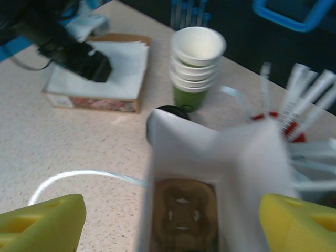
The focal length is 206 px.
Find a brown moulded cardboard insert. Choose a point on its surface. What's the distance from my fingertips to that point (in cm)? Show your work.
Where the fingertips would meet: pixel (171, 204), depth ≈ 9.3 cm
Brown moulded cardboard insert: pixel (181, 213), depth ≈ 37.5 cm
Forward = object depth - fingertip depth = 37.5 - 9.3 = 28.2 cm
Right of the fingertips ≈ 2.2 cm
Down from the fingertips ≈ 12.1 cm
Straight-line distance = sqrt(forward^2 + right^2 + down^2) = sqrt(28.2^2 + 2.2^2 + 12.1^2) = 30.8 cm
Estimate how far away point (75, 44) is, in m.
0.367
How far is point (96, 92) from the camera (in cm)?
48.3
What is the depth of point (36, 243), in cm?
6.2
